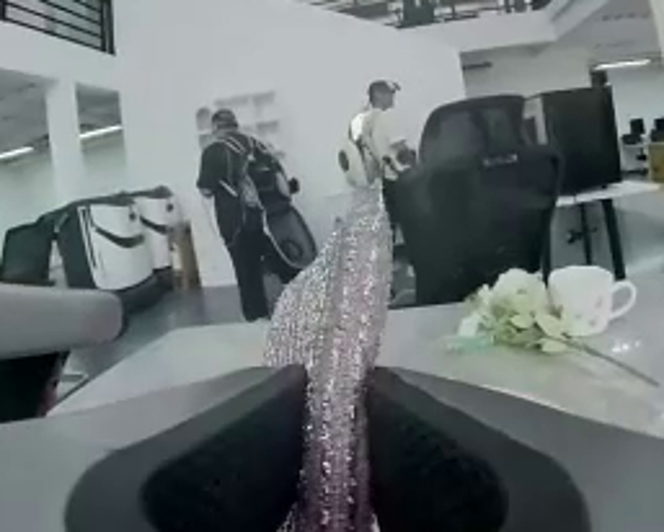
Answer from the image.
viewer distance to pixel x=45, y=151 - 394.7 centimeters.
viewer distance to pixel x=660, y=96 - 388.4 centimeters.
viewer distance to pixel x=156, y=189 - 371.2 centimeters.
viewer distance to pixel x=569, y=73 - 434.1 centimeters.
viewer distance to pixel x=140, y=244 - 344.6 centimeters.
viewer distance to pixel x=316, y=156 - 373.4 centimeters.
